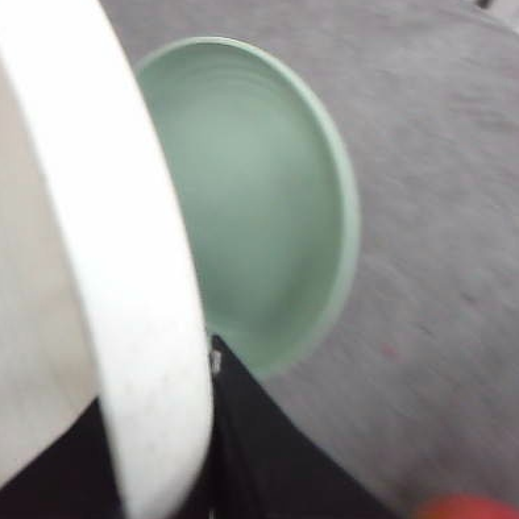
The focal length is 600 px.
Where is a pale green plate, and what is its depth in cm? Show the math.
Location: (260, 163)
Opposite edges: (221, 39), (308, 349)
Apparent span = √((308 − 221)² + (349 − 39)²) = 322 px
Real span ≈ 17.2 cm
Depth = focal length × real span ÷ apparent span = 600 × 17.2 ÷ 322 = 32.0 cm
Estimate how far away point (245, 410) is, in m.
0.094
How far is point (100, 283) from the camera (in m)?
0.072
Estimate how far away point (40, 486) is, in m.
0.075
